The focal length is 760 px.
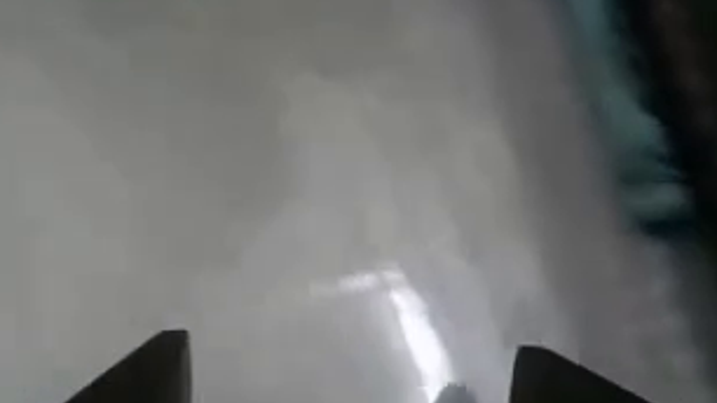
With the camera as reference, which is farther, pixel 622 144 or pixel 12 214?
pixel 622 144

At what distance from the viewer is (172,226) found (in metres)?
0.129

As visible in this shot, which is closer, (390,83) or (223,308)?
(223,308)

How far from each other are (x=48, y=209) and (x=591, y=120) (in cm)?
10.1

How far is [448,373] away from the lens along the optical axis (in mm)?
127

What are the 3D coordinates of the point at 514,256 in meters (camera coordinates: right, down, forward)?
(0.027, 0.010, 0.136)

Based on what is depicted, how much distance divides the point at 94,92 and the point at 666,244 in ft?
0.351

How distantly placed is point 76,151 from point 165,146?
0.016 meters

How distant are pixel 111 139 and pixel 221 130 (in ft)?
0.065

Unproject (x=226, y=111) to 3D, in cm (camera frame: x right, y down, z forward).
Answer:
(-2.5, -1.6, 13.9)

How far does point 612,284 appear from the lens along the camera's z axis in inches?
5.40

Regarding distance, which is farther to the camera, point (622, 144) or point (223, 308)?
point (622, 144)

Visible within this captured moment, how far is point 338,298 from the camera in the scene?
128mm

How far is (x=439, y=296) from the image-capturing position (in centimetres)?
13.1

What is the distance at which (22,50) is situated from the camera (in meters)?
0.137

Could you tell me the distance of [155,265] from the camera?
12.6 centimetres

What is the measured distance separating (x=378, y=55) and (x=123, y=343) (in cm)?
7.2

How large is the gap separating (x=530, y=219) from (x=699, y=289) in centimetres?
3.2

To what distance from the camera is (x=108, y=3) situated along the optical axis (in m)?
0.144

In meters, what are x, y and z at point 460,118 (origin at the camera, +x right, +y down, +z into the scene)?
(0.018, -0.015, 0.145)

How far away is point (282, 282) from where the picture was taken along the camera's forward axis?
12.8 cm
